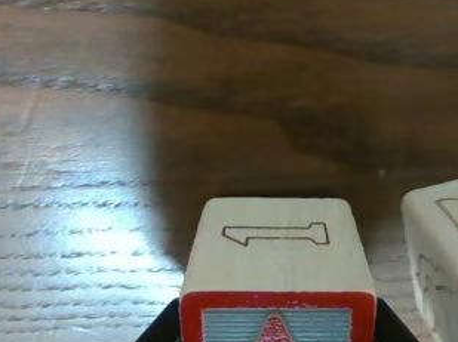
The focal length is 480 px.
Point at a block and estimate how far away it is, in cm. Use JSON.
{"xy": [277, 292], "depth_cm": 7.3}
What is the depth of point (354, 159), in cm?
10.0
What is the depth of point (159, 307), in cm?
10.8
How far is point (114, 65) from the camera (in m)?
0.091
